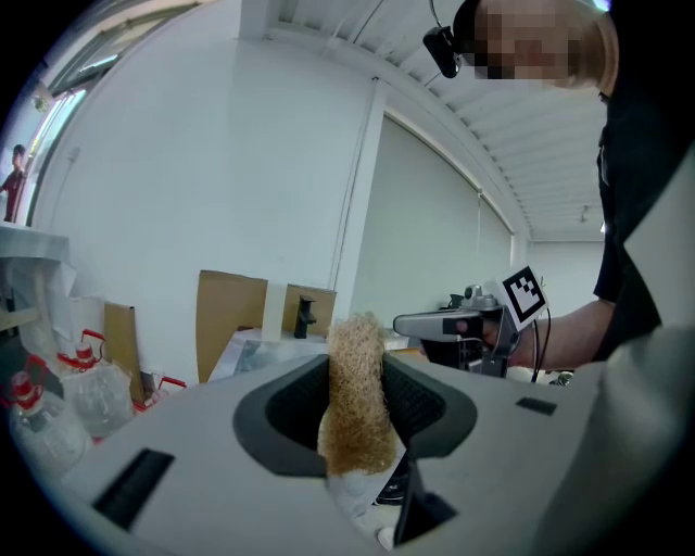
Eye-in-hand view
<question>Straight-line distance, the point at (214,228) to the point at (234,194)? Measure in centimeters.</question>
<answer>Roughly 17.3 centimeters</answer>
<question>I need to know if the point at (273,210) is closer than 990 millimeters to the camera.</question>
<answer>Yes</answer>
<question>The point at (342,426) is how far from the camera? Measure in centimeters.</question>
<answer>Roughly 9.0 centimeters</answer>
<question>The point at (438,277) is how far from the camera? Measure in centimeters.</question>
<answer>Roughly 142.7 centimeters</answer>
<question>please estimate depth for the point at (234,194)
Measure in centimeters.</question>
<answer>Roughly 59.5 centimeters</answer>
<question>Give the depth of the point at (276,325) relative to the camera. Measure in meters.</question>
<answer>Roughly 0.538 meters</answer>
